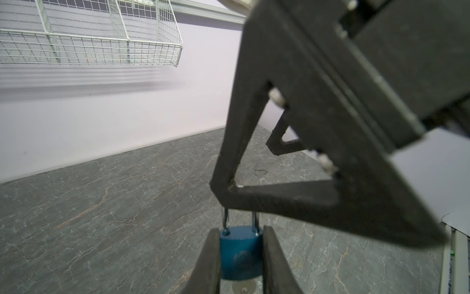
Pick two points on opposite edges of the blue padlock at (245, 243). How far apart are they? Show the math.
Actual span ≈ 2.1 cm
Opposite edges: (220, 243), (262, 243)
Span in the image = 262 - 220 = 42 px
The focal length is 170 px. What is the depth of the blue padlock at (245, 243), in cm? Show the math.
Depth = focal length × actual span / span in the image = 170 × 2.1 / 42 = 8.5 cm
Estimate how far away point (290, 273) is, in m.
0.063
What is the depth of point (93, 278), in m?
0.265
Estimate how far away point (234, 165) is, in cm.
7.0
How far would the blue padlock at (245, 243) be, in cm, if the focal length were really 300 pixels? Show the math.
Depth = focal length × actual span / span in the image = 300 × 2.1 / 42 = 15.0 cm
